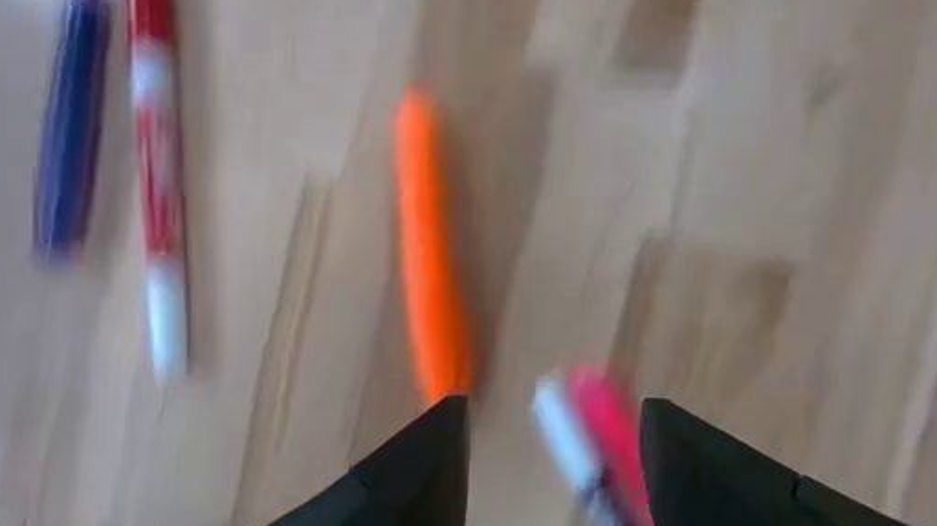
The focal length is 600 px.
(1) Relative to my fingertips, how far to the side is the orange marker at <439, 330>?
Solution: 3.1 cm left
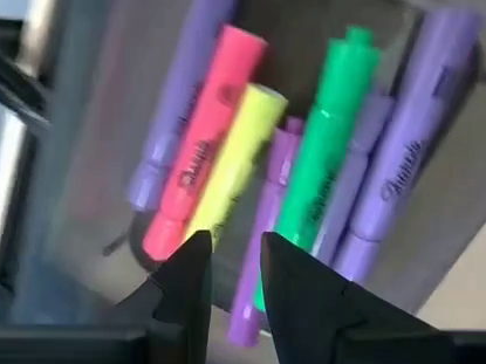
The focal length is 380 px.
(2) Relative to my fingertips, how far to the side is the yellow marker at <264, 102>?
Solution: 1.3 cm right
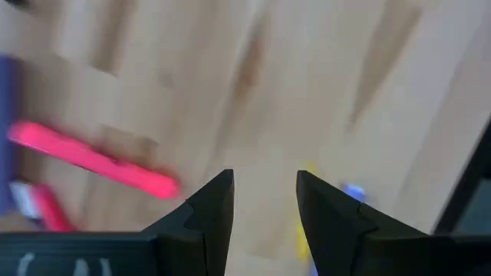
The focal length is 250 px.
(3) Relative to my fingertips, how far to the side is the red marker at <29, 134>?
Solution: 16.9 cm left
